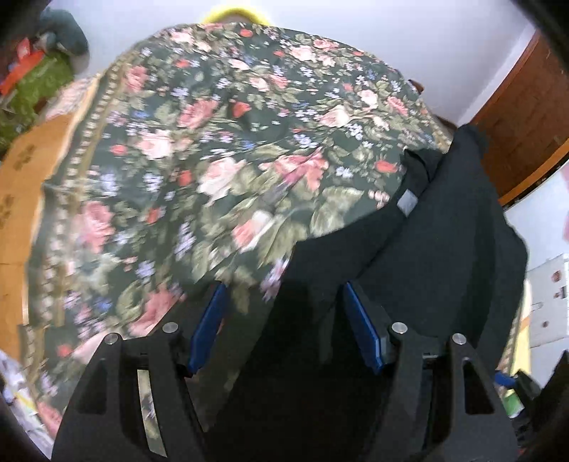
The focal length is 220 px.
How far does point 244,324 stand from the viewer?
115mm

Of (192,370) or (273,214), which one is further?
(273,214)

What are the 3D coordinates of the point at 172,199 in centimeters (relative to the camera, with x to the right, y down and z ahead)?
(-10.9, -2.9, 19.0)

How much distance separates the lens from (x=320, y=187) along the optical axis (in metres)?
0.145

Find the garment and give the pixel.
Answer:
(443, 249)

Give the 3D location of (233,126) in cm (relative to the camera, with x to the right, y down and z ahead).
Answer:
(-6.4, -12.6, 24.1)

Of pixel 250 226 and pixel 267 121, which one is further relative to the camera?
pixel 267 121

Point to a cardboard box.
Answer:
[21,184]

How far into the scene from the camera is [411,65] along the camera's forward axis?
1.012 m

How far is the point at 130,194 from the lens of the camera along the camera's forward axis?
0.212 meters

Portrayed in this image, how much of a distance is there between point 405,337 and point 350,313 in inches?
1.34

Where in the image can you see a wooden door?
(527, 106)

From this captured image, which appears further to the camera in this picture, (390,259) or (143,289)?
(143,289)

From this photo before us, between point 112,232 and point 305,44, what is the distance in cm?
51.0

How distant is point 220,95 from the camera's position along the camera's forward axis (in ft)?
0.869

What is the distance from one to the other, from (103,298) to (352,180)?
27.3cm

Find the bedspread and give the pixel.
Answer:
(213, 160)

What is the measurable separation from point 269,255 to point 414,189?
131mm

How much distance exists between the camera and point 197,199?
16.4cm

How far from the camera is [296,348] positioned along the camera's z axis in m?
0.104

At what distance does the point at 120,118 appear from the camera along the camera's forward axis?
22.1 cm
